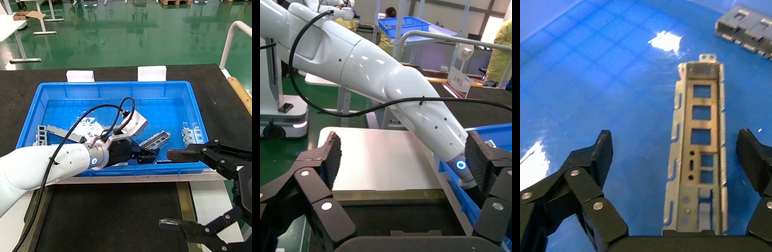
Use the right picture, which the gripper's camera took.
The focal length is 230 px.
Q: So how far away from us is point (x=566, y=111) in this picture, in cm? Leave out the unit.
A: 19.8
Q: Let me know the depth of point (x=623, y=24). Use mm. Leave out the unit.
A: 230
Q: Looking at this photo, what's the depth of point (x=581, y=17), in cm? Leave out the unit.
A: 24.4
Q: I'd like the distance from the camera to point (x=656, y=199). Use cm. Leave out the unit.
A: 14.8
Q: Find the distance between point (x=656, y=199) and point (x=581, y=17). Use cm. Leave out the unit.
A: 20.2
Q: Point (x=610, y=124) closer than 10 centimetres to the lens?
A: Nope
